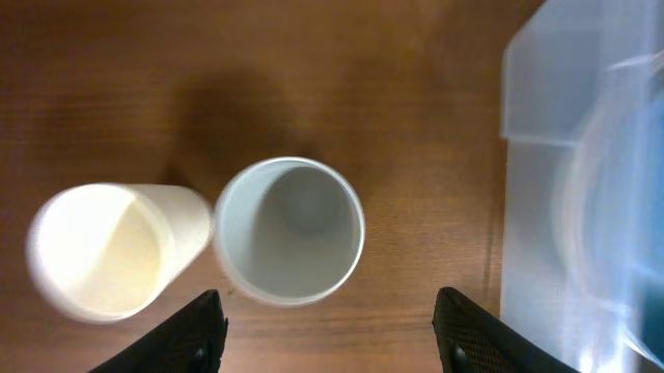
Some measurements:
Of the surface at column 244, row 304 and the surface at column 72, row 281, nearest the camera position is the surface at column 72, row 281.
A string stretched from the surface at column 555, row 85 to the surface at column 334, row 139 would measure 16.1 centimetres.
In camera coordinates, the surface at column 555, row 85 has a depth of 23.6 centimetres.
